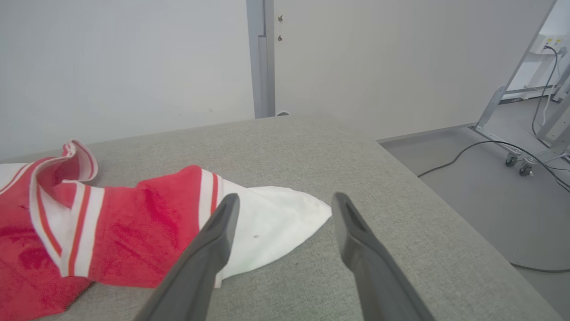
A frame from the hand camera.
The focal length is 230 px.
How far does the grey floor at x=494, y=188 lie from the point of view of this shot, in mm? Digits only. 702
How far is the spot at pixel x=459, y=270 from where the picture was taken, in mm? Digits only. 188
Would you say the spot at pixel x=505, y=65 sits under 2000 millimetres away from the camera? Yes.
